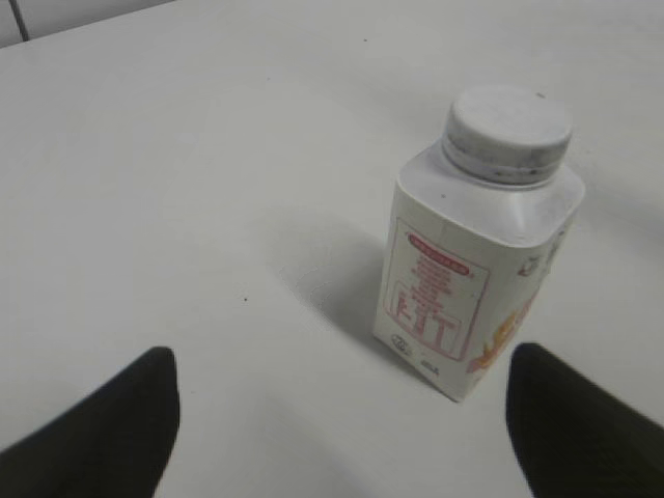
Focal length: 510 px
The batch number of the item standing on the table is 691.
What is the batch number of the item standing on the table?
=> Its batch number is 691.
Which is at less depth: the spot at pixel (402,450) or the spot at pixel (618,250)?
=> spot at pixel (402,450)
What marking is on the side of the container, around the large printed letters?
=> A red rectangular outline
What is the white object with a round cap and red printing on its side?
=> It is a small plastic bottle.
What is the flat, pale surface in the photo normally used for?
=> It is normally used for putting things on or working at.
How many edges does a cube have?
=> Twelve edges
